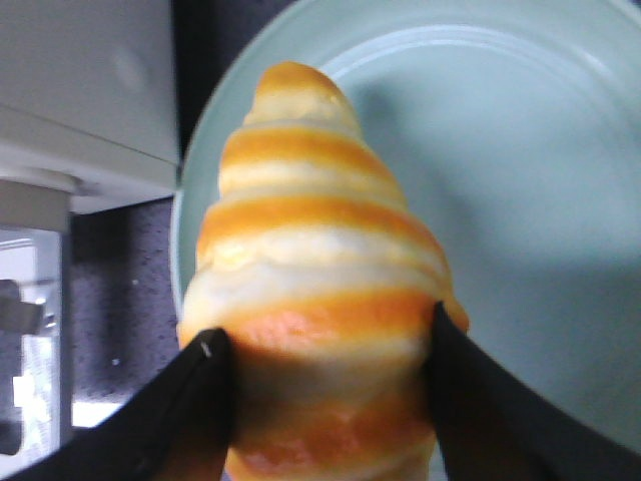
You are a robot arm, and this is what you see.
Between pixel (560, 250) and pixel (299, 354), which is at greater depth?
Answer: Of pixel (560, 250) and pixel (299, 354), the more distant from the viewpoint is pixel (560, 250).
how far past pixel (402, 448) is pixel (206, 58), depth-wise
In millimeters, please.
Answer: Pixel (206, 58) sits deeper in the scene than pixel (402, 448), by 156 mm.
what's the real distance pixel (206, 58) to pixel (402, 448)
In millimeters, please.
Answer: The direct distance between pixel (206, 58) and pixel (402, 448) works out to 218 mm.
Q: distance between pixel (248, 316) and pixel (299, 354) in millimeters?
Answer: The real-world distance between pixel (248, 316) and pixel (299, 354) is approximately 13 mm.
Would pixel (248, 316) be farther from the viewpoint than pixel (510, 103)? Answer yes or no.
Answer: no
Tell me the distance from the camera to pixel (637, 55). In millimeters, please.
Answer: In camera coordinates, pixel (637, 55) has a depth of 149 mm.
